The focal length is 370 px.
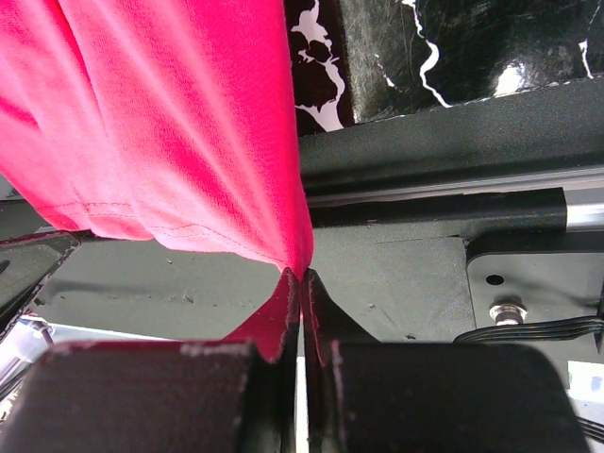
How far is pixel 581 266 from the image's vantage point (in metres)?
0.12

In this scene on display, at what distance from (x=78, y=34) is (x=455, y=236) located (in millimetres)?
155

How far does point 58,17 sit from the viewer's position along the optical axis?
132mm

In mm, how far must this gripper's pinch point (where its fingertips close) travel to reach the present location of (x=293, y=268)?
13

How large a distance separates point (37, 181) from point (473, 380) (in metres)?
0.24

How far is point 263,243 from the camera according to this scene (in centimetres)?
14.8

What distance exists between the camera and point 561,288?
0.442ft

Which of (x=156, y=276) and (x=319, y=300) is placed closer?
(x=319, y=300)

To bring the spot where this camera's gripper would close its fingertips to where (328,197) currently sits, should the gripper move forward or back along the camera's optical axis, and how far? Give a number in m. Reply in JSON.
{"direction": "forward", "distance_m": 0.019}

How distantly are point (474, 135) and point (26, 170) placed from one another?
222mm

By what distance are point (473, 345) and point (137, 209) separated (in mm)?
166

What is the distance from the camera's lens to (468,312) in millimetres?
167

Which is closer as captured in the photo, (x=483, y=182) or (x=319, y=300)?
(x=319, y=300)

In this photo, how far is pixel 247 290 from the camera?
0.732 feet

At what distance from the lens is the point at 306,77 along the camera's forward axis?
12.0cm

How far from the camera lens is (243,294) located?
229 millimetres

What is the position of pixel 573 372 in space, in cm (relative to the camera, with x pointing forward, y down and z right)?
(17.4, 6.7, 12.7)

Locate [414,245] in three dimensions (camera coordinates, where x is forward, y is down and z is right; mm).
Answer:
(154, 6, 45)

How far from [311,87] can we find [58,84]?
110 mm

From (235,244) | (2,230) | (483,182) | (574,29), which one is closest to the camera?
(574,29)

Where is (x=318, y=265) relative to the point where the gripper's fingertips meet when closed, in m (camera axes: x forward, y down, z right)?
(0.035, -0.002, 0.008)

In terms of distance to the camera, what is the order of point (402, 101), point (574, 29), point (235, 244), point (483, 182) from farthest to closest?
point (235, 244) > point (483, 182) > point (402, 101) > point (574, 29)

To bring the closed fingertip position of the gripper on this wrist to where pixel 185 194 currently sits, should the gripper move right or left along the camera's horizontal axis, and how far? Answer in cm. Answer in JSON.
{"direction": "left", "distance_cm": 4.8}

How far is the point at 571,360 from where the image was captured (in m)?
0.16

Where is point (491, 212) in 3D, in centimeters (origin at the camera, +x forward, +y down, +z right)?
(13.4, -0.6, 6.8)

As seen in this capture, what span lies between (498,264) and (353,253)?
60 mm

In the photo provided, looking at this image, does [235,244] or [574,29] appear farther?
[235,244]
